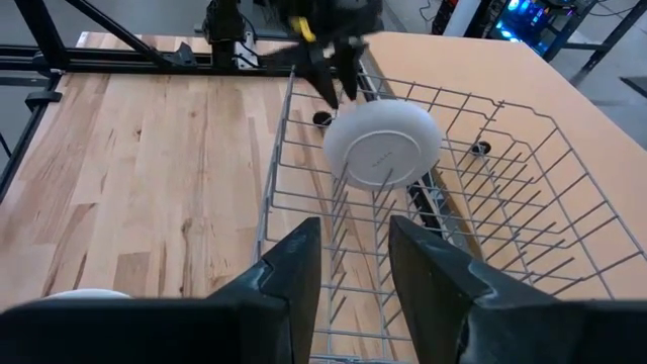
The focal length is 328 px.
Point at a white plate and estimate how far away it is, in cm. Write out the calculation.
Position in the image: (382, 145)
Edges: (324, 150), (441, 139)
Size in pixels = sqrt((441 - 324)**2 + (150 - 139)**2) = 118 px
Physical size ~ 18.9 cm
Depth = focal length * physical size / size in pixels = 328 * 18.9 / 118 = 52.5 cm
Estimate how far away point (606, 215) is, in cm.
75.2
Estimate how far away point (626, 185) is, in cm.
84.0
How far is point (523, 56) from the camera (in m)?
1.259
